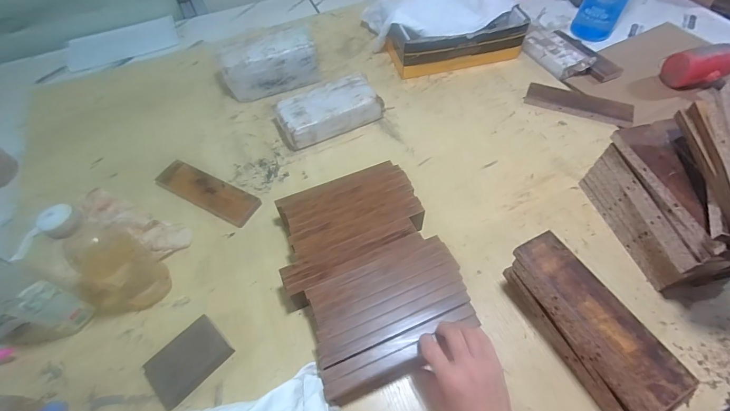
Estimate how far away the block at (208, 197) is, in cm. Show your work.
Edges: (163, 170), (252, 214)
Real size ≈ 19.3 cm
Apparent size = sqrt((252 - 163)^2 + (214 - 170)^2) = 99 px
Focal length ≈ 350 px
Depth = focal length * real size / apparent size = 350 * 19.3 / 99 = 68.2 cm
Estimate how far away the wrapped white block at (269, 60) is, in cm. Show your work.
Edges: (221, 76), (316, 49)
Real size ≈ 22.6 cm
Apparent size = sqrt((316 - 221)^2 + (76 - 49)^2) = 99 px
Depth = focal length * real size / apparent size = 350 * 22.6 / 99 = 79.9 cm
